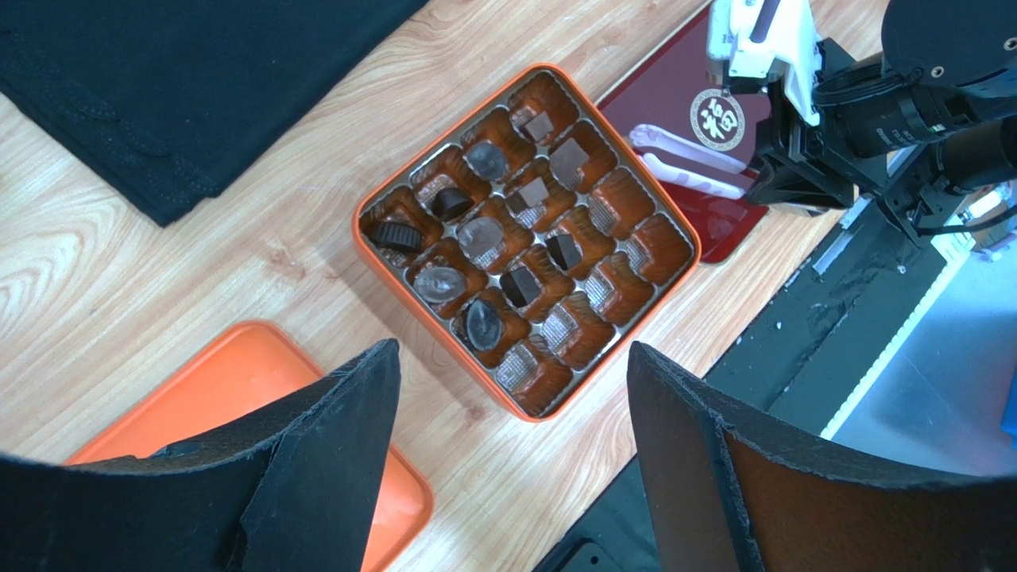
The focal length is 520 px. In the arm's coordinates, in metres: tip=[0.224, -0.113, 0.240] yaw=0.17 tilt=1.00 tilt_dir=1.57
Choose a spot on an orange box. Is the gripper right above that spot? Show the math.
Orange box: pixel (605, 205)
Going straight down, the gripper lands at: (434, 350)
Offset right in the picture ≈ 0.120 m
Offset up in the picture ≈ 0.107 m
Picture right, in the arm's axes = (cos(yaw), sin(yaw)) = (cos(0.17), sin(0.17)) = (0.986, 0.169)
Picture up, in the arm's axes = (-sin(yaw), cos(yaw)) = (-0.169, 0.986)
Move = offset right × picture right + offset up × picture up = 0.120 × (0.986, 0.169) + 0.107 × (-0.169, 0.986) = (0.100, 0.126) m
New position = tip + move = (0.224, -0.113) + (0.100, 0.126) = (0.324, 0.013) m
Length of the move = √(0.100² + 0.126²) = 0.161 m
Lined up (within 0.02 m)? 0.161 ≥ 0.02, so no
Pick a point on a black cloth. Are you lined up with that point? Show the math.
Black cloth: pixel (168, 84)
Going straight down, the gripper lands at: (434, 350)
Offset right in the picture ≈ -0.178 m
Offset up in the picture ≈ 0.170 m
Picture right, in the arm's axes = (cos(yaw), sin(yaw)) = (cos(0.17), sin(0.17)) = (0.986, 0.169)
Picture up, in the arm's axes = (-sin(yaw), cos(yaw)) = (-0.169, 0.986)
Move = offset right × picture right + offset up × picture up = -0.178 × (0.986, 0.169) + 0.170 × (-0.169, 0.986) = (-0.204, 0.138) m
New position = tip + move = (0.224, -0.113) + (-0.204, 0.138) = (0.020, 0.025) m
Length of the move = √((-0.204)² + 0.138²) = 0.246 m
Lined up (within 0.02 m)? 0.246 ≥ 0.02, so no
